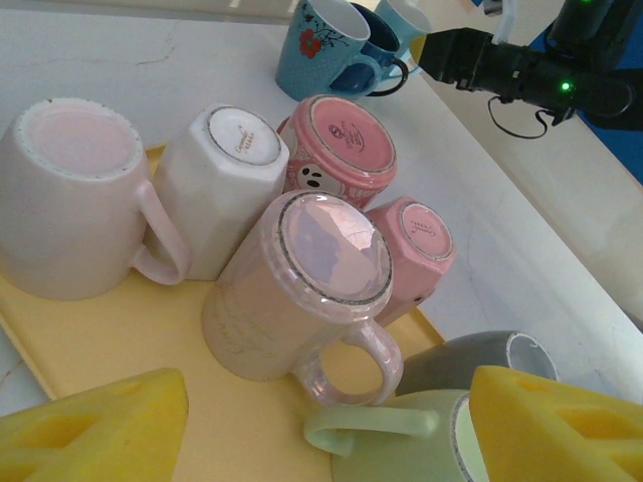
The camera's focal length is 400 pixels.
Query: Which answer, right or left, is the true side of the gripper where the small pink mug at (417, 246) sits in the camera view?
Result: right
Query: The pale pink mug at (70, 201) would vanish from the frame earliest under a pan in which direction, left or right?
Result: right
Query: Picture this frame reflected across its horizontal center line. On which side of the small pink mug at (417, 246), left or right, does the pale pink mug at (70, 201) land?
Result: left
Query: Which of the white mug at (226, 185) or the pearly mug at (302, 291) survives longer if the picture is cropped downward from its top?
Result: the pearly mug
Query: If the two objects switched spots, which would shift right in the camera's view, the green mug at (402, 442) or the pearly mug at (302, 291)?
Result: the pearly mug
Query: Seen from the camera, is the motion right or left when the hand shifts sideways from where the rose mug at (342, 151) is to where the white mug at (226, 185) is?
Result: left
